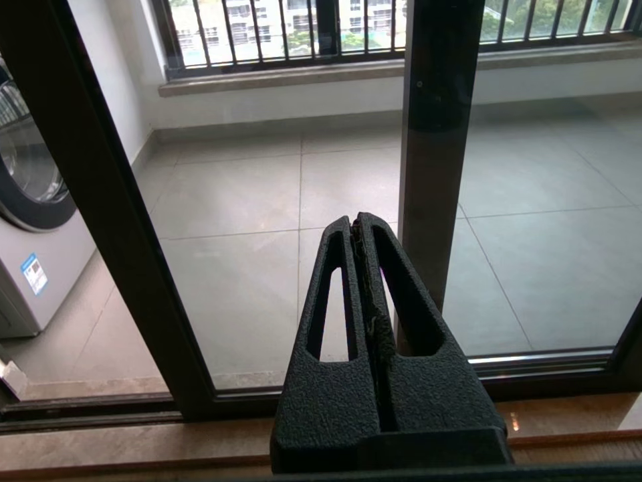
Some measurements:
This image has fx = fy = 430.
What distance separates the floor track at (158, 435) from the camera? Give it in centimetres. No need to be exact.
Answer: 91 centimetres.
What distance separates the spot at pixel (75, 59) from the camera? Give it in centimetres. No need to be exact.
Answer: 48 centimetres.
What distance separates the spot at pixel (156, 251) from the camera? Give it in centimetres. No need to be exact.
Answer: 65 centimetres.
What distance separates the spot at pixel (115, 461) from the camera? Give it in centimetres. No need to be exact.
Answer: 87 centimetres.
